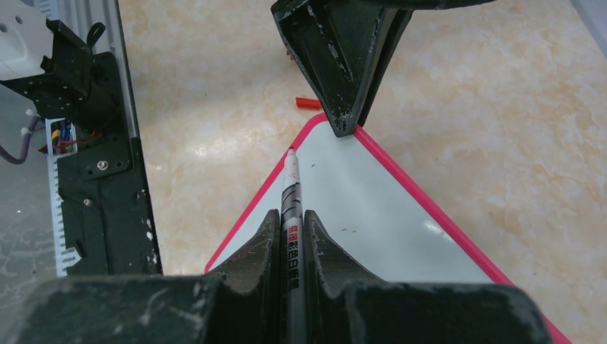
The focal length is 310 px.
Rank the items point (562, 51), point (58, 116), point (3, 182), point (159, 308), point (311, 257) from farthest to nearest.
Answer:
point (562, 51)
point (3, 182)
point (58, 116)
point (311, 257)
point (159, 308)

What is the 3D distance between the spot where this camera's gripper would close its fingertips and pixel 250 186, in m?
0.287

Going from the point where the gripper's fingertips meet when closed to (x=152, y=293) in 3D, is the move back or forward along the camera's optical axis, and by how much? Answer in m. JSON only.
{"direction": "back", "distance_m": 0.116}

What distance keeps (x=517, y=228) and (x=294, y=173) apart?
1.250 ft

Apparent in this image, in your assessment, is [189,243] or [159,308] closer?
[159,308]

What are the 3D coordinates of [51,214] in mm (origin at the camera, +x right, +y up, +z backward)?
(-345, -55, -418)

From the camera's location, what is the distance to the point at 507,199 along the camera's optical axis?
414 mm

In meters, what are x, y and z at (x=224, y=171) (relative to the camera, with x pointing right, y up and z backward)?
(-0.111, 0.004, -0.434)

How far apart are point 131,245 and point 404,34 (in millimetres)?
505

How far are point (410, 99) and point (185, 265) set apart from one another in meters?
0.390

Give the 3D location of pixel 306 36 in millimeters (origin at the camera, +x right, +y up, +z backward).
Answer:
(1, 81, -182)

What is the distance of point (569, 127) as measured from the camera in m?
0.437

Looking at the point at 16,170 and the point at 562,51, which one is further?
the point at 562,51

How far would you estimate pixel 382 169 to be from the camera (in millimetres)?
199

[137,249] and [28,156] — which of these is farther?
[28,156]

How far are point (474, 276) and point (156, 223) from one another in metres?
0.383

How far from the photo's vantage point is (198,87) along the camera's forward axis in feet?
1.537

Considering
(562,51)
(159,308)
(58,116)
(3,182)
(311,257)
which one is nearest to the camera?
(159,308)

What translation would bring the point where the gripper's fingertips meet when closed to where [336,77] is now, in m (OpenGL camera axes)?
(0.023, 0.078, -0.035)

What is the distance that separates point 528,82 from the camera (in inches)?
17.98

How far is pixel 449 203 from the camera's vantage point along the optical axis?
16.32 inches

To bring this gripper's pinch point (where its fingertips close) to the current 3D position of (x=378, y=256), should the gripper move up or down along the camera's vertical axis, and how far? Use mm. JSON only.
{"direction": "down", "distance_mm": 37}

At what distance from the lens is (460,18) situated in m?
0.488

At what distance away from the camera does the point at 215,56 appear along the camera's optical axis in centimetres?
48.2

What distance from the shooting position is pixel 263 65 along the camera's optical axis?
47.5cm

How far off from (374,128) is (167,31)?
0.365 m

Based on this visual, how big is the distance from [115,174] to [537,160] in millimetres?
591
